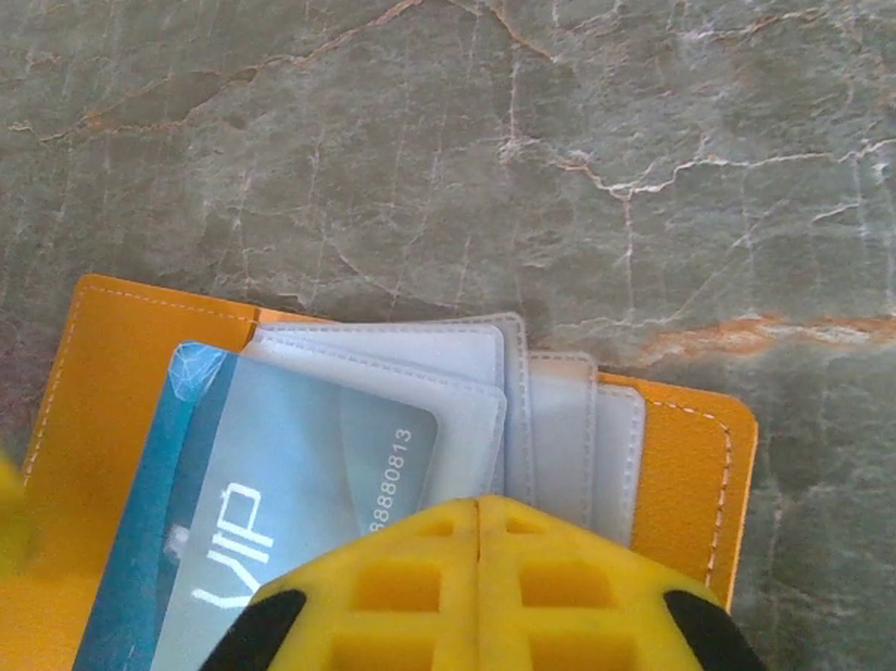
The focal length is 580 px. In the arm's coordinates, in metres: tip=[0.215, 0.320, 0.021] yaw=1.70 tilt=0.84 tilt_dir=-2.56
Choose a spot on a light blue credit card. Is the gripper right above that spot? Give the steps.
Light blue credit card: pixel (282, 498)
Spot straight below the gripper: (505, 524)
Offset right in the image ≈ -0.033 m
Offset up in the image ≈ 0.004 m
Image right, in the arm's axes = (cos(yaw), sin(yaw)) = (cos(1.70), sin(1.70)) = (-0.129, 0.992)
Image up, in the arm's axes = (-sin(yaw), cos(yaw)) = (-0.992, -0.129)
Move = offset right · image right + offset up · image up = -0.033 · (-0.129, 0.992) + 0.004 · (-0.992, -0.129) = (0.000, -0.033) m
Target = tip + move = (0.215, 0.320) + (0.000, -0.033) = (0.215, 0.287) m
Distance to move = √(0.000² + (-0.033)²) = 0.033 m
Lined up (within 0.02 m)? 0.033 ≥ 0.02, so no
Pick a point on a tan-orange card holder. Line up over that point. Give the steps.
Tan-orange card holder: pixel (689, 471)
Spot straight below the gripper: (505, 524)
Offset right in the image ≈ 0.031 m
Offset up in the image ≈ 0.009 m
Image right, in the arm's axes = (cos(yaw), sin(yaw)) = (cos(1.70), sin(1.70)) = (-0.129, 0.992)
Image up, in the arm's axes = (-sin(yaw), cos(yaw)) = (-0.992, -0.129)
Move = offset right · image right + offset up · image up = 0.031 · (-0.129, 0.992) + 0.009 · (-0.992, -0.129) = (-0.013, 0.030) m
Target = tip + move = (0.215, 0.320) + (-0.013, 0.030) = (0.202, 0.350) m
Distance to move = √((-0.013)² + 0.030²) = 0.033 m
Lined up to begin with (within 0.02 m)? 0.033 ≥ 0.02, so no
